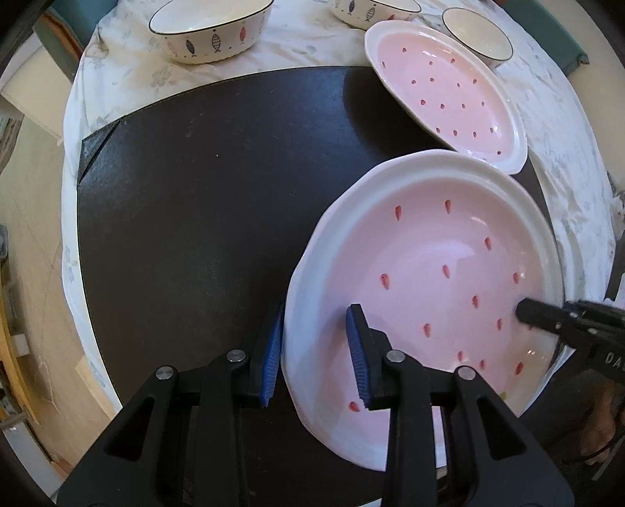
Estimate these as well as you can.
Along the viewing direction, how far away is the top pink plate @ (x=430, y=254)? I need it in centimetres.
13.7 centimeters
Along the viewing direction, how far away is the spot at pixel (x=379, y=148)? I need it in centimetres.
16.1 centimeters
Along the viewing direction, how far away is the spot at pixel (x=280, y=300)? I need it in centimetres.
13.8 centimeters
